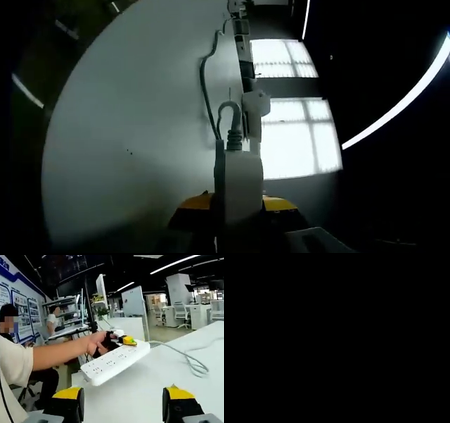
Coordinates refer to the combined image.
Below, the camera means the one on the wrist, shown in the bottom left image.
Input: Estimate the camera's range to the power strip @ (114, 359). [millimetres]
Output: It's roughly 328mm from the lens.
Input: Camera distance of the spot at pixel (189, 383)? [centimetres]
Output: The depth is 25.4cm.
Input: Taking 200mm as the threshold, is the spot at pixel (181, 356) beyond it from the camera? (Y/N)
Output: Y
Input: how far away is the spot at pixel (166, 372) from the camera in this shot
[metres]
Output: Somewhere near 0.339m.
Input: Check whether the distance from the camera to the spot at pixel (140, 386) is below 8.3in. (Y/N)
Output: N
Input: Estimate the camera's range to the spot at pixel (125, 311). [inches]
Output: Its depth is about 121.2in.
